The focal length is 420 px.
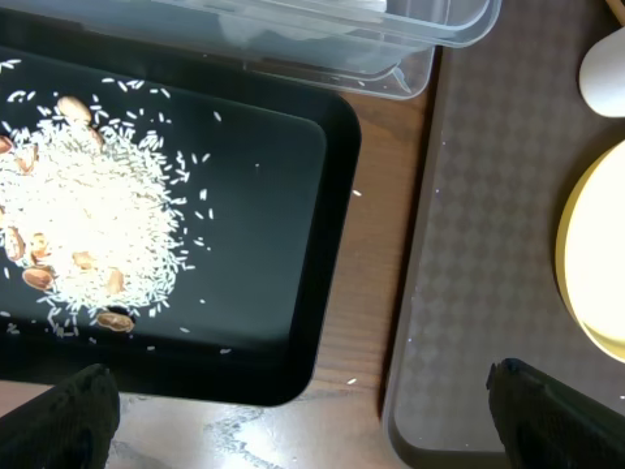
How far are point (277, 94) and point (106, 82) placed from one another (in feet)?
0.336

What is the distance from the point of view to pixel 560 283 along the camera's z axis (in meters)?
0.323

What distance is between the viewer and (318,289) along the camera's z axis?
0.919ft

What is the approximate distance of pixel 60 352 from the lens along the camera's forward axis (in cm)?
25.2

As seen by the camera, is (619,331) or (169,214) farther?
(619,331)

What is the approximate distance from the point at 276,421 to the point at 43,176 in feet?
0.717

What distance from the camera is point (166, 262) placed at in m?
0.264

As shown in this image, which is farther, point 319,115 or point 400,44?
point 319,115

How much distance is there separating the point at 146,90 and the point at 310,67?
10.3cm

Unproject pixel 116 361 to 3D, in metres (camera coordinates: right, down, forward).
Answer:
(-0.122, 0.079, 0.259)

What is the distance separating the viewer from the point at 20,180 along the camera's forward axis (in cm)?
24.1

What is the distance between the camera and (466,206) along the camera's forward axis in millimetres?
306

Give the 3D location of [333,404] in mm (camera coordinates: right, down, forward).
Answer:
(15, 122, 302)

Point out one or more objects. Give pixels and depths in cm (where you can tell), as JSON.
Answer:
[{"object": "black tray", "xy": [259, 262], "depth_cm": 27.9}, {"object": "brown serving tray", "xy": [466, 262], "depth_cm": 31.0}, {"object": "clear tub", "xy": [401, 41]}]

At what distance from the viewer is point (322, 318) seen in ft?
0.894

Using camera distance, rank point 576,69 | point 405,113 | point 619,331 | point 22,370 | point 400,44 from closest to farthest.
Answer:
point 400,44
point 22,370
point 405,113
point 576,69
point 619,331

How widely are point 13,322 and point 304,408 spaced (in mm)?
195

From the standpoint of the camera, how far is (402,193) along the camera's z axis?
0.298 metres
